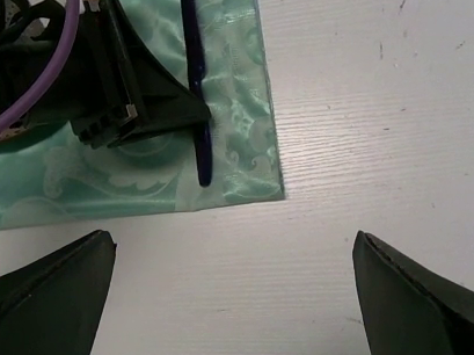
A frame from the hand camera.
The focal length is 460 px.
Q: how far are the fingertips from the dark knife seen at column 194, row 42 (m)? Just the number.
0.310

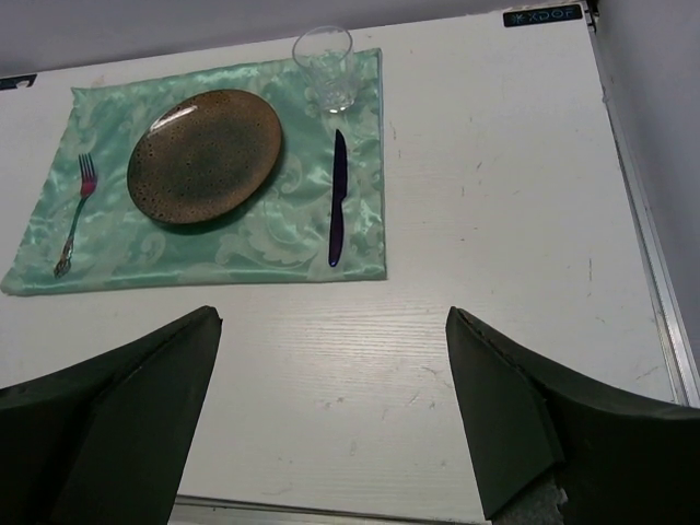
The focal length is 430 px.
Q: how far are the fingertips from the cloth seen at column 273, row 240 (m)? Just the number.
0.427

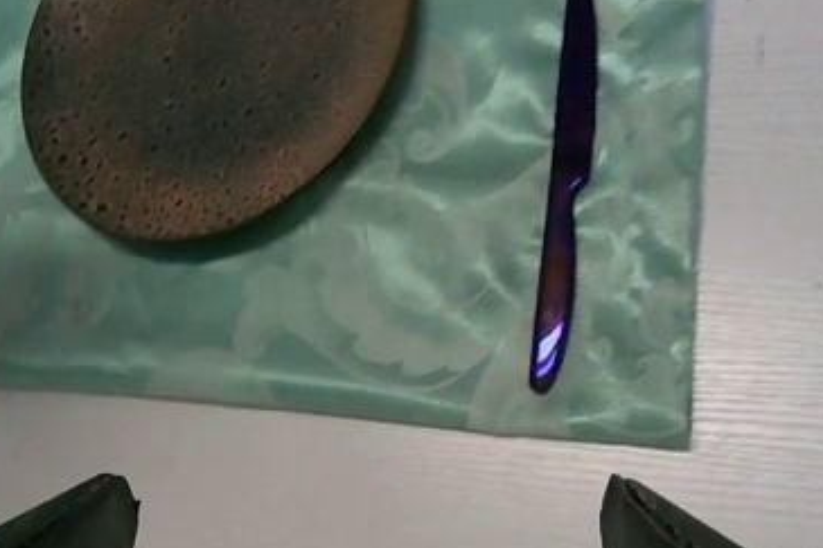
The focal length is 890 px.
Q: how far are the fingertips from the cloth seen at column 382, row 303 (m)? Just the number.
0.289

